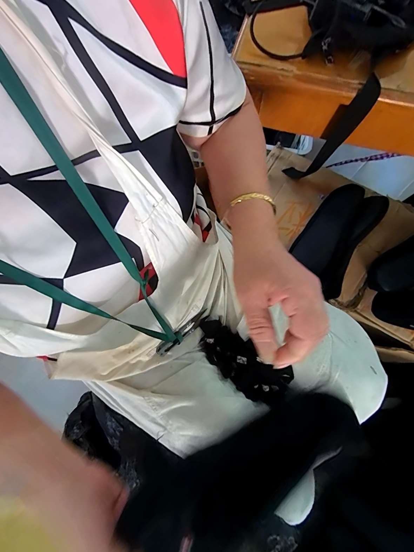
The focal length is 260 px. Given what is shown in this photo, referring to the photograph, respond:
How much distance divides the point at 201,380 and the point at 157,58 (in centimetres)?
39.0

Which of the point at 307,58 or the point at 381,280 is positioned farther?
the point at 381,280

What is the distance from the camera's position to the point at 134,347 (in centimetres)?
37.5

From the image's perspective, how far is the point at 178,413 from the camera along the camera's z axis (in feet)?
1.26

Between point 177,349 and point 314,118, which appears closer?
point 177,349

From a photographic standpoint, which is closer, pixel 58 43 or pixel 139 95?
pixel 58 43

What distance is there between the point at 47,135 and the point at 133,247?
0.10m

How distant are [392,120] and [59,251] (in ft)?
1.70

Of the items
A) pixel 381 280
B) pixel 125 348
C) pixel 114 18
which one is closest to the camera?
pixel 114 18

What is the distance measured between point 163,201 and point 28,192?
0.10m

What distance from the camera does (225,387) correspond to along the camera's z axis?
41.6cm

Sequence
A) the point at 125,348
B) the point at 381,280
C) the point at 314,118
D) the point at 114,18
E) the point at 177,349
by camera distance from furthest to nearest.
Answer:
the point at 381,280 → the point at 314,118 → the point at 177,349 → the point at 125,348 → the point at 114,18

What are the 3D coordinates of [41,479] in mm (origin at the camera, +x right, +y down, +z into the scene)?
(-159, 195, 252)

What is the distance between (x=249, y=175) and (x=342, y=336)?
294 millimetres

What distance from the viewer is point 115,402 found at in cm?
42.0

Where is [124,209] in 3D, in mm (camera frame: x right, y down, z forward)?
(-69, -55, 218)

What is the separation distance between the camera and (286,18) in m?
0.43

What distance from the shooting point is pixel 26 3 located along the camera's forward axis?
13.0 cm

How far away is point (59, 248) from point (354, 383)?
0.42 metres

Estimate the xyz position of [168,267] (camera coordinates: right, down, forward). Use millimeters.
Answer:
(-41, -9, 282)

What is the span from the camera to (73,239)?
8.27 inches

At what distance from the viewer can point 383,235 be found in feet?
1.95

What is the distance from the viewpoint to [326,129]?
47.6 cm
